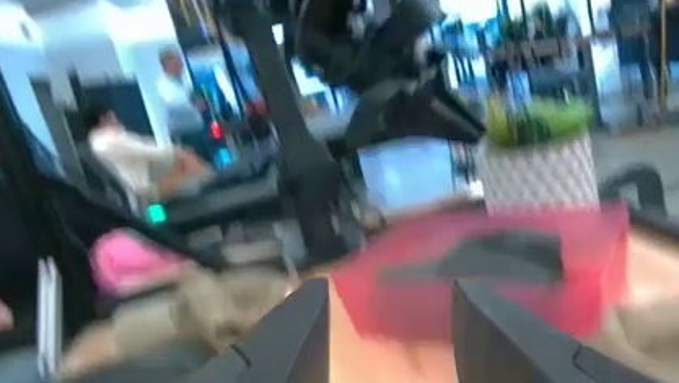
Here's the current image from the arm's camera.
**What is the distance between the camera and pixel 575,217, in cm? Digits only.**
53.2

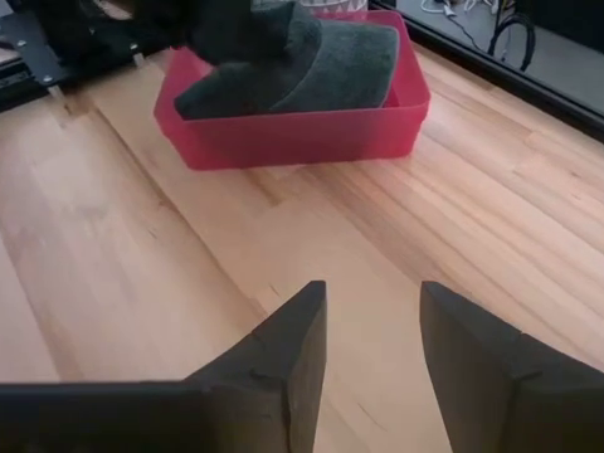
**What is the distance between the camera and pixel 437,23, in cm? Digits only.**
223.1

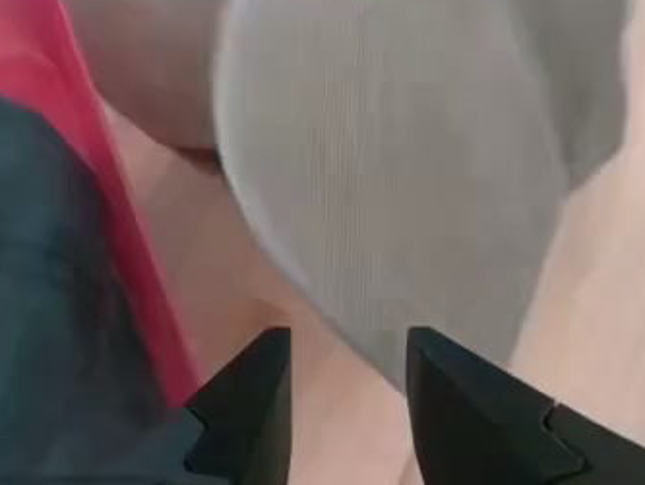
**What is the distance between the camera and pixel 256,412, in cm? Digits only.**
7.3

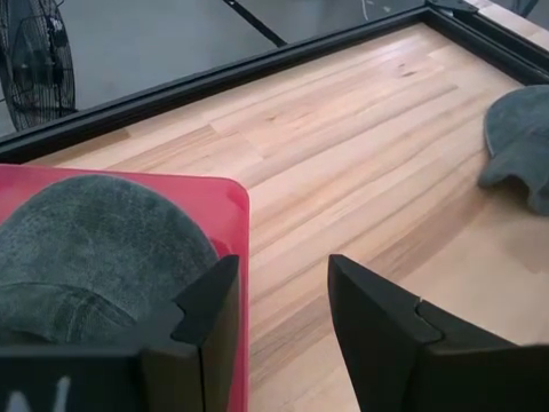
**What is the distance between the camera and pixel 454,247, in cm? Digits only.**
34.5

